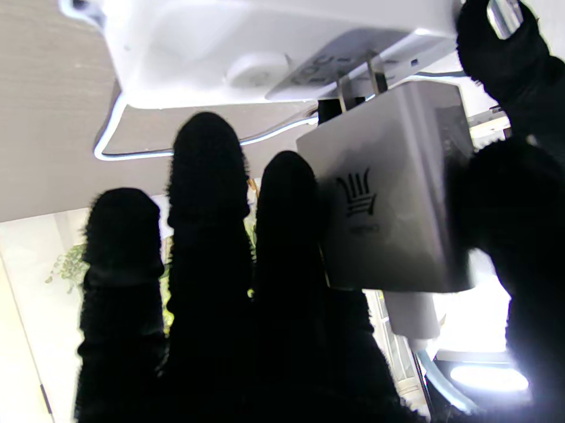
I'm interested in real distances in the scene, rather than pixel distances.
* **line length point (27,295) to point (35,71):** 14.6 inches
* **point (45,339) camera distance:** 14.6 inches
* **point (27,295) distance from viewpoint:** 14.2 inches
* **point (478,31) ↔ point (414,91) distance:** 1.3 inches
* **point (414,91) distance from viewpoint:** 2.9 inches
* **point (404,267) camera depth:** 3.1 inches
